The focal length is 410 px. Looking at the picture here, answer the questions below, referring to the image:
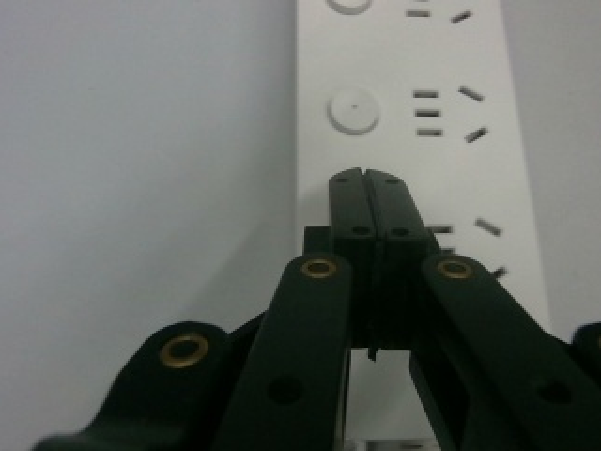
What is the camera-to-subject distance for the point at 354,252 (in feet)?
0.270

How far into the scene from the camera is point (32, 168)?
5.77 inches

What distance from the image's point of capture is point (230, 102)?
0.502 ft

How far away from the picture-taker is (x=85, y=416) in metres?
0.126

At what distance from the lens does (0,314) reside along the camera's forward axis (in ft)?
0.441

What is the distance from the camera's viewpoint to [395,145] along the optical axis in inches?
4.62

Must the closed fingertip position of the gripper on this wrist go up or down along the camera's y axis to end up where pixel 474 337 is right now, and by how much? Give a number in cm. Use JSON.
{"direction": "down", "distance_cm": 2.1}

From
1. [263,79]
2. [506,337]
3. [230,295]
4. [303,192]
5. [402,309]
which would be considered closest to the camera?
[506,337]

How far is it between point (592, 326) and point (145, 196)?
132mm

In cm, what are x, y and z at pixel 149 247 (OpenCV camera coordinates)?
(-5.0, 0.7, 13.9)

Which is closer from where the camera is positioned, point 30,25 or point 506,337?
point 506,337

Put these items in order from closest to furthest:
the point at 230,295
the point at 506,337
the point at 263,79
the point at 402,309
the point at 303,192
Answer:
the point at 506,337
the point at 402,309
the point at 303,192
the point at 230,295
the point at 263,79

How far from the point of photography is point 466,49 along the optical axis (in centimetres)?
12.6

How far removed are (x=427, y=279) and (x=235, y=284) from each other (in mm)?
78

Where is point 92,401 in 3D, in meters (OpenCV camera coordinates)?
(-0.062, 0.053, 0.127)

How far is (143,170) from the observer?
146 mm

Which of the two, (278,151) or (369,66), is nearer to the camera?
(369,66)

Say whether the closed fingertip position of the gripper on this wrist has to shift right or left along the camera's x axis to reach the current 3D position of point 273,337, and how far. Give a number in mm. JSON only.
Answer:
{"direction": "left", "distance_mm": 18}

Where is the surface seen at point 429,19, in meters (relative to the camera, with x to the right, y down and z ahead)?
(0.042, -0.067, 0.129)

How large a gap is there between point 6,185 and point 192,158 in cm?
6.1

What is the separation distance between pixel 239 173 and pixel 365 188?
61 millimetres

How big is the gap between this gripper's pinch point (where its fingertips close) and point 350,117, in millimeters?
29

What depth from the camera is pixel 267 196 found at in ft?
0.472

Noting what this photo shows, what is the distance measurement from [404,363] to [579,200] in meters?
0.107

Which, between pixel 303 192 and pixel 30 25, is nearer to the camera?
pixel 303 192

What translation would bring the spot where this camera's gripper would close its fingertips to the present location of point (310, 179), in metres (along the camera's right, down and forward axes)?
(-0.011, -0.008, 0.006)
